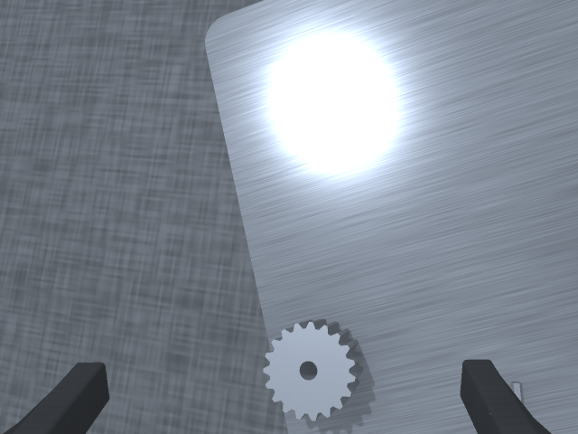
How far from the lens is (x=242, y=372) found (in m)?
0.200

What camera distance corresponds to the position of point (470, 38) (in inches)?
7.52

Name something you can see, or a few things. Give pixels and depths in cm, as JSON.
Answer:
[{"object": "gear", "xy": [301, 373], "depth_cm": 17.2}]

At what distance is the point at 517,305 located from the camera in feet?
0.562

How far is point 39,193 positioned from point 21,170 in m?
0.017

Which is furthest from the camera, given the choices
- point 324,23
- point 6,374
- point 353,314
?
point 6,374

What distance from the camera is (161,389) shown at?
21.0 cm

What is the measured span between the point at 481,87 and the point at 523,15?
0.112ft

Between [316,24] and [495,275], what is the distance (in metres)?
0.133

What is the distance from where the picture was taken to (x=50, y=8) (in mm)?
261

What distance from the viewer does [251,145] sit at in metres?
0.213

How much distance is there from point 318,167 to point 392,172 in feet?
0.104

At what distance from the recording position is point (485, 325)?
17.4 centimetres

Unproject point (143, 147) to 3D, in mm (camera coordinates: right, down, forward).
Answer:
(-69, -33, 231)

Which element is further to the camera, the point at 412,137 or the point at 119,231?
the point at 119,231

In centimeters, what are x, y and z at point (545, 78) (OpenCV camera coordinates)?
(10.2, -5.5, 18.0)

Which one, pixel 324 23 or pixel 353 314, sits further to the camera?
pixel 324 23

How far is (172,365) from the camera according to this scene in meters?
0.210
